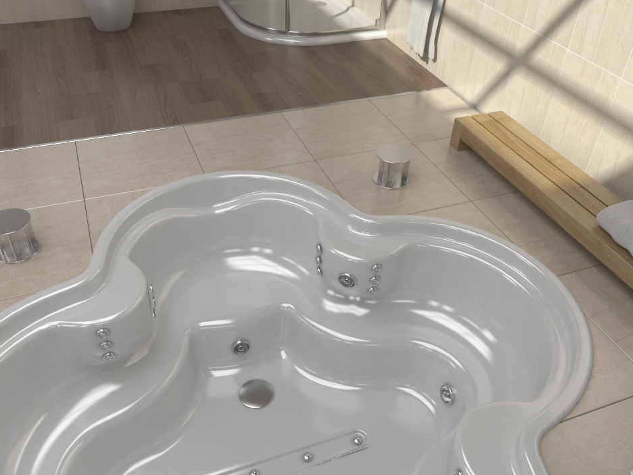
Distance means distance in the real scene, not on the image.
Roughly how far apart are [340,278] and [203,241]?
675mm

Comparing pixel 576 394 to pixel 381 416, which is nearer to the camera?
pixel 576 394

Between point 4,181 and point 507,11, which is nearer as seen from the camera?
point 4,181

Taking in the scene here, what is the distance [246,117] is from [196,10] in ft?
5.45

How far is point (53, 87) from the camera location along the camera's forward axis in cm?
316

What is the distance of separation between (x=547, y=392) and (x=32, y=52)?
10.9ft

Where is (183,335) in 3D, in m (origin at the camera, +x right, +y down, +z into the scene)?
(-0.53, 0.39, 2.36)

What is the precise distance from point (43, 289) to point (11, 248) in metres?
0.22

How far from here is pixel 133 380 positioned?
2.17 meters

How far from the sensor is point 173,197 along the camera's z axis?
2465 mm

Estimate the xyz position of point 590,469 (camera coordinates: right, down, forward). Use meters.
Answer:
(0.71, 0.60, 1.55)

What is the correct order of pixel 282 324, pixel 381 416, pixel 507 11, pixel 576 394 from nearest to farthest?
pixel 576 394, pixel 381 416, pixel 282 324, pixel 507 11

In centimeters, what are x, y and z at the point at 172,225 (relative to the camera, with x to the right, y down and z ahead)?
(-60, -5, 247)

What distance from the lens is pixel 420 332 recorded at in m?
2.43

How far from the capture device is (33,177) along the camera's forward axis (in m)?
2.49

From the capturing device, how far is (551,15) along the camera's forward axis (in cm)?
255

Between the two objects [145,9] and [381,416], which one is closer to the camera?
[381,416]

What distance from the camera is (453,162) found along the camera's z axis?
272 cm

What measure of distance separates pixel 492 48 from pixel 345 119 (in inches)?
31.5

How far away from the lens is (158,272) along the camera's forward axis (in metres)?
2.50

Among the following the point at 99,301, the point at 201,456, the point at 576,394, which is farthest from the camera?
the point at 201,456

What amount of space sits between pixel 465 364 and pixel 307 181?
3.21 ft

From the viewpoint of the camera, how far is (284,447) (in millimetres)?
2267
